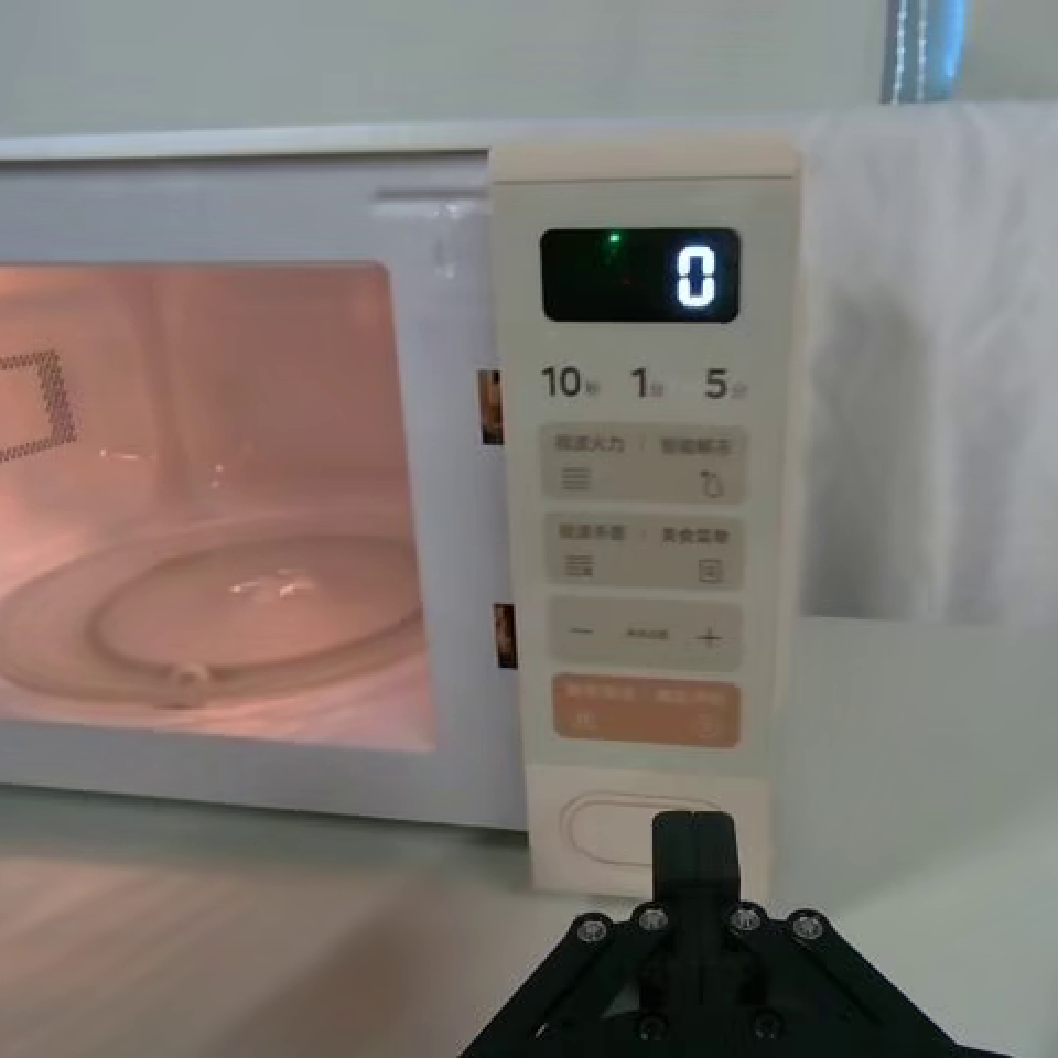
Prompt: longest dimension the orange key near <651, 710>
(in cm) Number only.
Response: 5.9

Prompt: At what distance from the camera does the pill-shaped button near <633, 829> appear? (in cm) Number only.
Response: 29.1

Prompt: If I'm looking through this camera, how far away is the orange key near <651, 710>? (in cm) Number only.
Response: 27.4

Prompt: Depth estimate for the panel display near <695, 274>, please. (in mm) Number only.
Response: 228

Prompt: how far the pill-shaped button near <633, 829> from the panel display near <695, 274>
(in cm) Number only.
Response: 18.0

